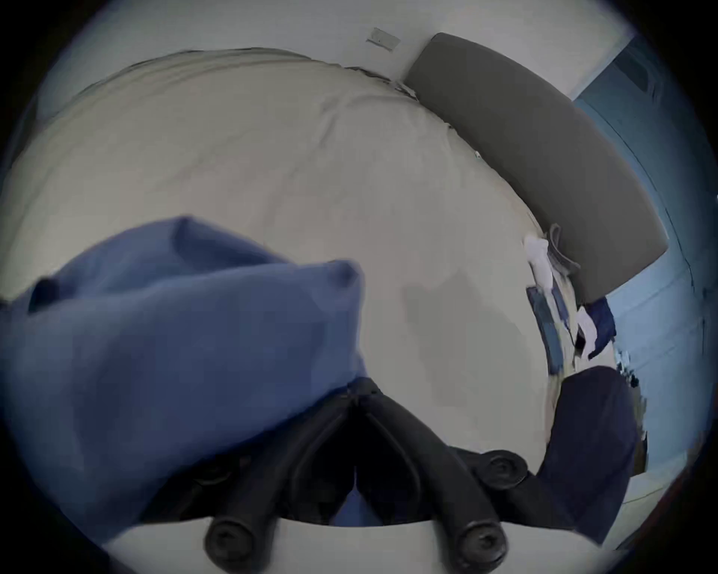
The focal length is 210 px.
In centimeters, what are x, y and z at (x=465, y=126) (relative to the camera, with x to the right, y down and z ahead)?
(47.2, -72.4, 69.2)

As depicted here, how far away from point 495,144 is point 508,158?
0.087 m

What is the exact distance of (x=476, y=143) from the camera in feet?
2.243

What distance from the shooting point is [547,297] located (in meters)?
0.279

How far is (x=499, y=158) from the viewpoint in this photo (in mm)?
630

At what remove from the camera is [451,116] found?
72.7 cm

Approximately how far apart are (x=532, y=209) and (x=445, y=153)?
0.529m

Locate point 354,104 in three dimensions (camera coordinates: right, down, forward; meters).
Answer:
(-0.008, -0.305, 0.268)

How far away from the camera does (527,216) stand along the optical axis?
1.717 feet

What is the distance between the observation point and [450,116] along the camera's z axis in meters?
0.726

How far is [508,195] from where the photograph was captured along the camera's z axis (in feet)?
1.642

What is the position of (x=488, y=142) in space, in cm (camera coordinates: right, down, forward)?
(53.7, -60.3, 63.8)

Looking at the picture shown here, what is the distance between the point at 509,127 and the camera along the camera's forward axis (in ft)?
1.758

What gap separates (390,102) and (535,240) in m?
0.459

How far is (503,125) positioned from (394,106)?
0.580 metres

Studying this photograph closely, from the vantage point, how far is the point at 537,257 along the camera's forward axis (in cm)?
32.6
